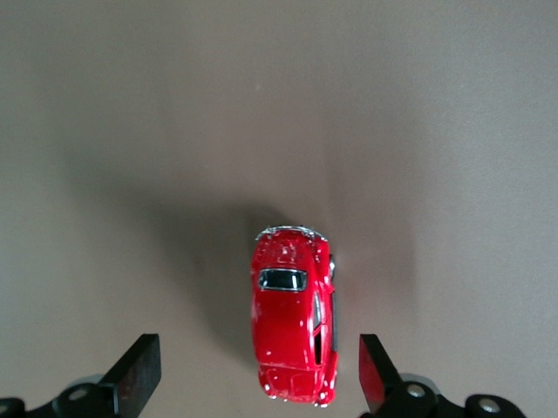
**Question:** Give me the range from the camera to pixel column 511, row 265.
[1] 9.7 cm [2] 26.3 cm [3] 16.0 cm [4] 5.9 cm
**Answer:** 3

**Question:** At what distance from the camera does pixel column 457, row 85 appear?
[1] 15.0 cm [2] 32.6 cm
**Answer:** 1

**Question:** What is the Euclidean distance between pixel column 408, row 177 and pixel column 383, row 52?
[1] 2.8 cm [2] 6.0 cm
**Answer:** 2

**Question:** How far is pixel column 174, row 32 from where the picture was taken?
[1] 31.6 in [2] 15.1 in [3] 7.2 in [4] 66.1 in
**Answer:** 3

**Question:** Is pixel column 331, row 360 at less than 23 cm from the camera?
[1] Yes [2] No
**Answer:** 1

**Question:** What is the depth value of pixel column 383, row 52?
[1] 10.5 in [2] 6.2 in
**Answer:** 2

